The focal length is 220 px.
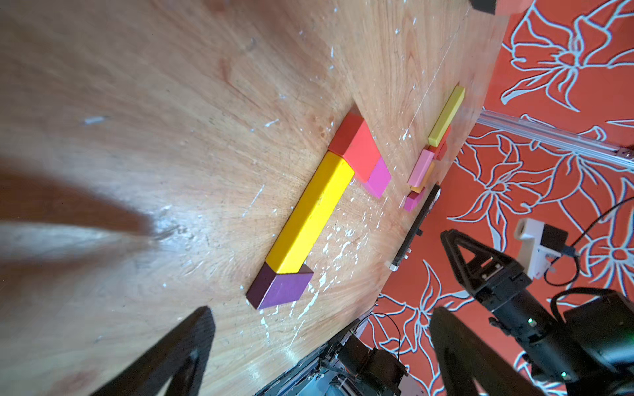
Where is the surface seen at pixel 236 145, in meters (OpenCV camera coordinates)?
(-0.040, -0.020, 0.105)

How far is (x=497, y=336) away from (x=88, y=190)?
92.8cm

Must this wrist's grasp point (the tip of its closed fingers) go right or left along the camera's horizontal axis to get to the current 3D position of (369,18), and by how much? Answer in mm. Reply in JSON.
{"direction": "right", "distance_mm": 31}

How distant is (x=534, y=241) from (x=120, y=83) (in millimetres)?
463

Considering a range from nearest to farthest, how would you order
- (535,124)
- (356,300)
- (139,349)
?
1. (139,349)
2. (356,300)
3. (535,124)

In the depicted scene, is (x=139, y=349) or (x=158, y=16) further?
(x=139, y=349)

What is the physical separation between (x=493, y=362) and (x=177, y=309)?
139 mm

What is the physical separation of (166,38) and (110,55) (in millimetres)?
16

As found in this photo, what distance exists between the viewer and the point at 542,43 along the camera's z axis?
0.48m

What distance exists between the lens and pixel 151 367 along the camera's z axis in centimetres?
6.5

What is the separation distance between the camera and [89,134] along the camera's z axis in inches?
2.61

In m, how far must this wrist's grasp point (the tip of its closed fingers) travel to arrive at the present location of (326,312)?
0.28

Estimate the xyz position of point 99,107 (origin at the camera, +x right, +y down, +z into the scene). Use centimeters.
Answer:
(-6.5, -2.3, 6.5)

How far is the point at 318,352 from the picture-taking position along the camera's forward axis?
45.1cm

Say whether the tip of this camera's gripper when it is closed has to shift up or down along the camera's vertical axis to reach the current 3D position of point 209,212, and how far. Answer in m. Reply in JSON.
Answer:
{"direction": "up", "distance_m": 0.041}

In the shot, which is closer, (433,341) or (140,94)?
(140,94)

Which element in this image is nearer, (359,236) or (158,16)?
(158,16)

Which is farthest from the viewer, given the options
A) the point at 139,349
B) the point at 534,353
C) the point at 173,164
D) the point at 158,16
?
the point at 534,353

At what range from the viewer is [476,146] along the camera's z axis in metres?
0.78

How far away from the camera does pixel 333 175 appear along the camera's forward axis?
159 mm

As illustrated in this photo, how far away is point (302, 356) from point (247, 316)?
22.9 centimetres

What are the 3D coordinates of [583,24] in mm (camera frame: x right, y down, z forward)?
(500, -297, 420)

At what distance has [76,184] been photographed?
69mm

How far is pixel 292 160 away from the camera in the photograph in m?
0.14

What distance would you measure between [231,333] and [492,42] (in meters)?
0.59

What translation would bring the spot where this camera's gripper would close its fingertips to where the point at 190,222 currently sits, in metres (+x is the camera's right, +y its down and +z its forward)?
(-0.061, -0.037, 0.009)

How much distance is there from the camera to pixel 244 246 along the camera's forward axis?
0.455ft
